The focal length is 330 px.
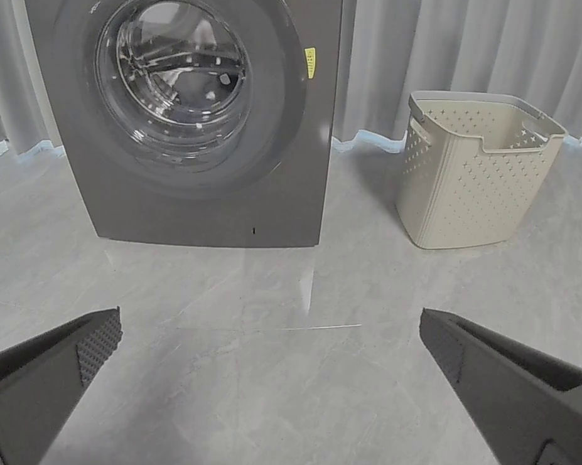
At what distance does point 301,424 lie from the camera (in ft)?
1.831

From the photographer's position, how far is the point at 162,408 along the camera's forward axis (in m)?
0.553

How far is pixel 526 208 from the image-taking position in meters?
0.789

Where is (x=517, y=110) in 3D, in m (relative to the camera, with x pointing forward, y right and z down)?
(0.796, 0.667, -0.316)

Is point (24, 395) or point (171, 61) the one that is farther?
point (171, 61)

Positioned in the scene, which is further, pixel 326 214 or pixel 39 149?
pixel 39 149

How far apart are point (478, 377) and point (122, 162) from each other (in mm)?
714

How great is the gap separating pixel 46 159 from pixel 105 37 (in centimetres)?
93.0

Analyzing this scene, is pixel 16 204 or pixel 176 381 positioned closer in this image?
pixel 176 381

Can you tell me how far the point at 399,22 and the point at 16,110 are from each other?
1.544m

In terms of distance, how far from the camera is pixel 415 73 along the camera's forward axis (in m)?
1.055

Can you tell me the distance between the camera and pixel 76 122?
0.559 m

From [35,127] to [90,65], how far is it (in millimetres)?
939

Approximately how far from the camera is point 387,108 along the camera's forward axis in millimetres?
1188

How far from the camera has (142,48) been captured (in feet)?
1.670

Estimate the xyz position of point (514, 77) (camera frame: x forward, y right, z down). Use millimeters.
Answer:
(1102, 952, -584)

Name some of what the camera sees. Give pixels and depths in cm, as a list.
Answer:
- machine (191, 69): 55.7 cm
- basket (474, 170): 67.2 cm

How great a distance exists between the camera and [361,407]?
0.582 metres
